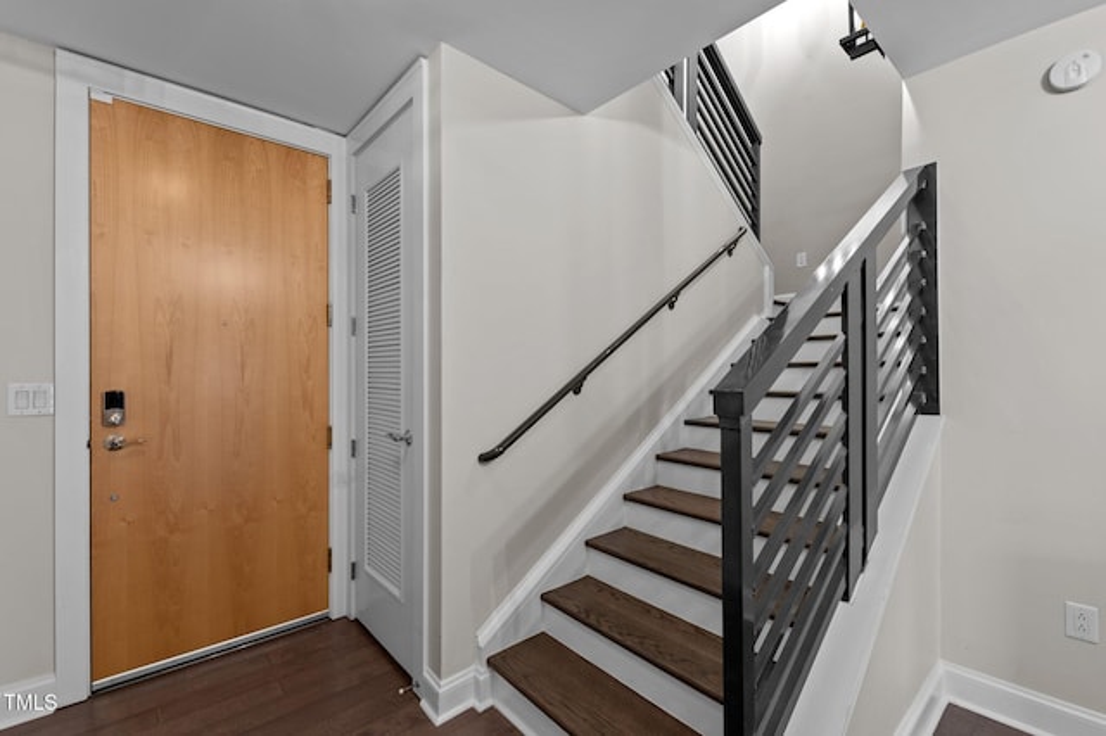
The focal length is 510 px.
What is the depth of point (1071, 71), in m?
1.73
